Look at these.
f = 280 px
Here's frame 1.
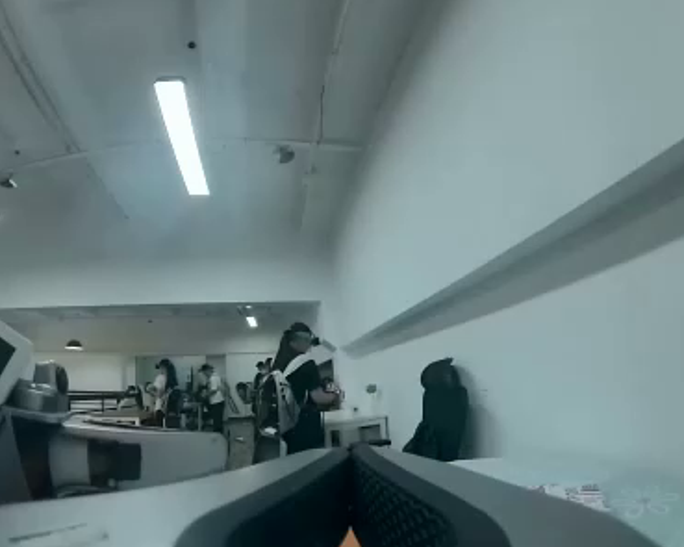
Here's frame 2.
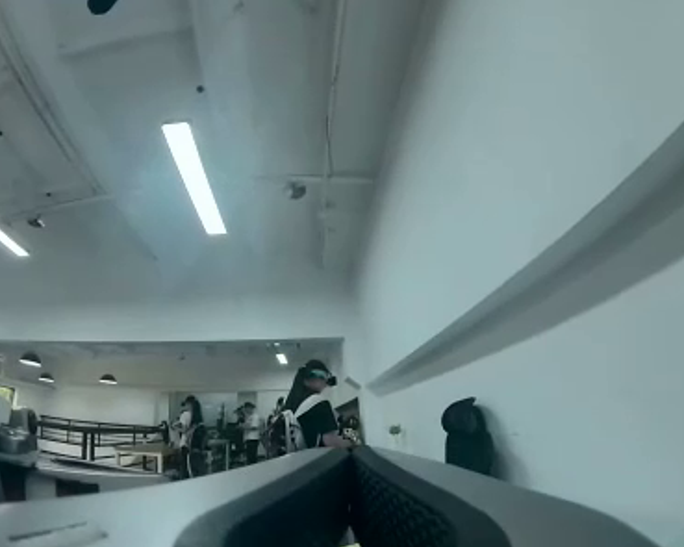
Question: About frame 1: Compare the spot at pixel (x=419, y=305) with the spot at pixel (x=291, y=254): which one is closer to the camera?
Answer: I'd say the spot at pixel (x=419, y=305).

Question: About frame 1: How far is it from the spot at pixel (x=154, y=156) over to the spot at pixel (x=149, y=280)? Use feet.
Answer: Around 4.9 ft.

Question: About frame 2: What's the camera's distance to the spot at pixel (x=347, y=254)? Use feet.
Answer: It's 11.6 ft away.

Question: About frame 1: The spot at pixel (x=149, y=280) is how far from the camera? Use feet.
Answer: Roughly 10.2 ft from the viewpoint.

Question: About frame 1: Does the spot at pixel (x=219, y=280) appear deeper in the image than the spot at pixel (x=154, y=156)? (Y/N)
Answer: Y

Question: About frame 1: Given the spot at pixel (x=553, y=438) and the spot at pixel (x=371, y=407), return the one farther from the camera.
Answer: The spot at pixel (x=371, y=407) lies farther out.

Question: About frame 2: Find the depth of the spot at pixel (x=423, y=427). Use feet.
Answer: Maybe 5.5 ft.

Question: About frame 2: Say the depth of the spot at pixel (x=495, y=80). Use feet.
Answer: 2.7 ft, roughly.

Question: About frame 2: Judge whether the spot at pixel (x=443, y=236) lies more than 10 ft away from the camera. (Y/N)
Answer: N

